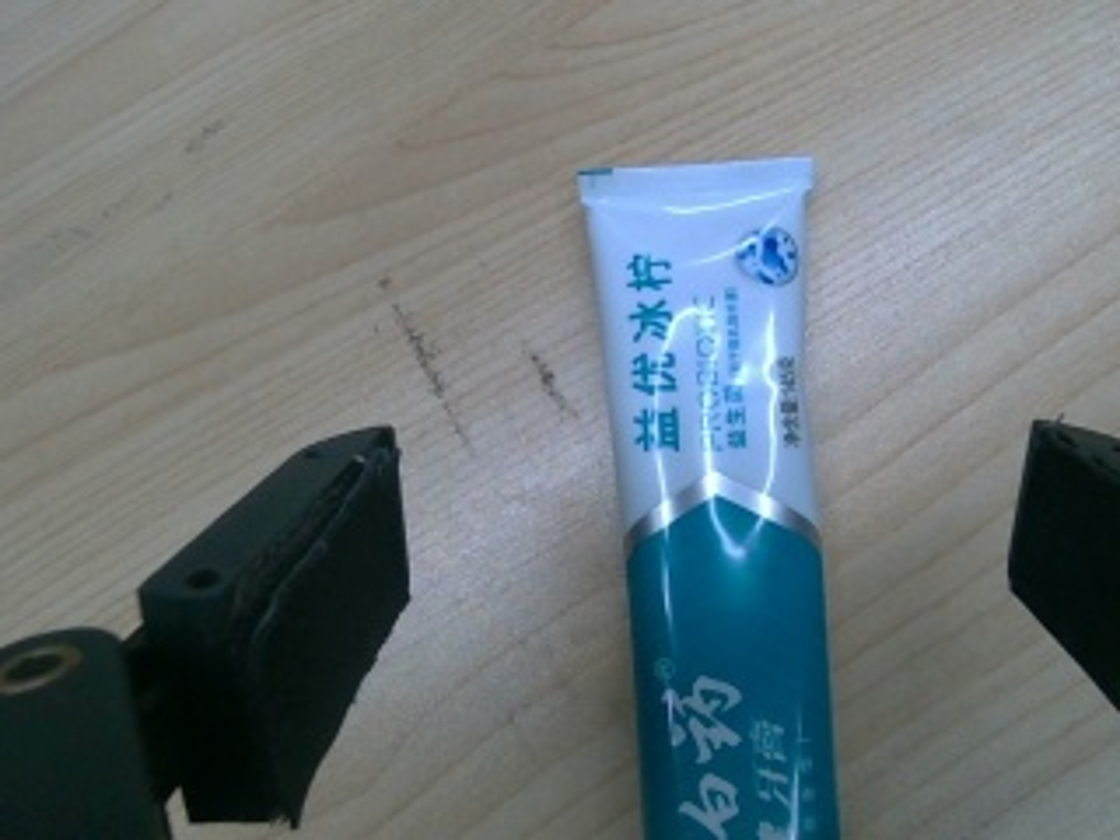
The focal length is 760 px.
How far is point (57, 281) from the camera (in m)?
0.172
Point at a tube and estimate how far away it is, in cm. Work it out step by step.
Pixel: (726, 509)
Endpoints: (622, 505), (815, 498)
Size in pixels = √((815 − 622)² + (505 − 498)²) = 193 px
Actual size ≈ 3.4 cm
Distance = focal length × actual size / size in pixels = 760 × 3.4 / 193 = 13.4 cm
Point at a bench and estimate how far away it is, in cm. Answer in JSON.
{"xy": [204, 211], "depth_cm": 17.0}
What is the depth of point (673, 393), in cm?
13.6
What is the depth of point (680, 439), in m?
0.134
